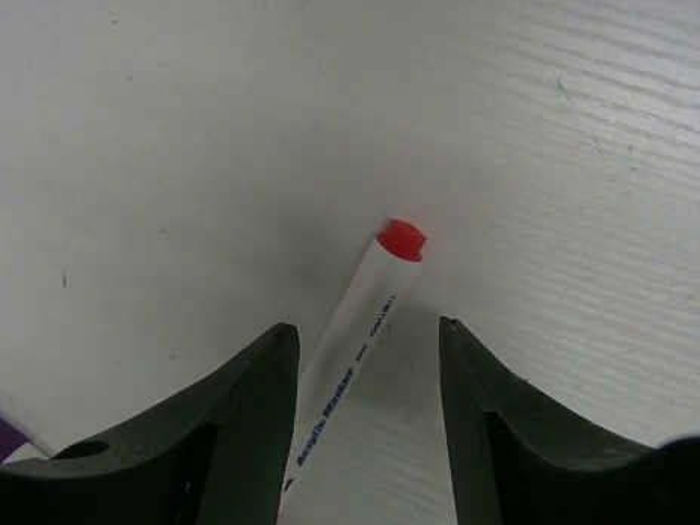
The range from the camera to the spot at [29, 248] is 17 centimetres.
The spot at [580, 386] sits 15 centimetres from the camera.
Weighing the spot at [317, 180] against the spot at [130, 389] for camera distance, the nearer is the spot at [317, 180].
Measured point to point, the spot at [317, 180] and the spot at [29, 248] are 9 centimetres apart.
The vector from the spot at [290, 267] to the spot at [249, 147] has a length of 3 centimetres.
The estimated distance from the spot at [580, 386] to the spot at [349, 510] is 7 centimetres.
